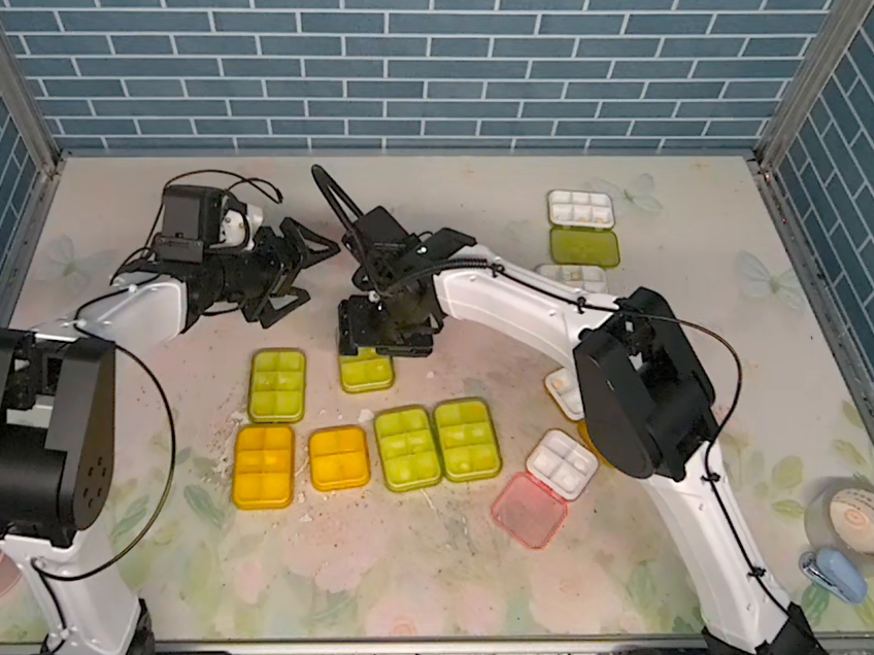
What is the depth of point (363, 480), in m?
0.887
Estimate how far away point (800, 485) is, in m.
0.898
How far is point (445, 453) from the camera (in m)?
0.900
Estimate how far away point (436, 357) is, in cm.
100.1
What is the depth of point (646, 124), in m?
1.237
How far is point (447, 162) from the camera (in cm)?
123.8
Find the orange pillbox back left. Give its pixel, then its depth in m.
(262, 475), 0.880 m
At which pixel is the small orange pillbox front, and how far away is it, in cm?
(339, 456), 90.0 cm
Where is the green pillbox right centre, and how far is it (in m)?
(469, 441), 0.913 m
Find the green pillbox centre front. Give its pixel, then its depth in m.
(409, 452), 0.899 m
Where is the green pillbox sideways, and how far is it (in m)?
(276, 377), 0.968 m
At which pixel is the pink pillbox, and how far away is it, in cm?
(532, 508), 87.6 cm
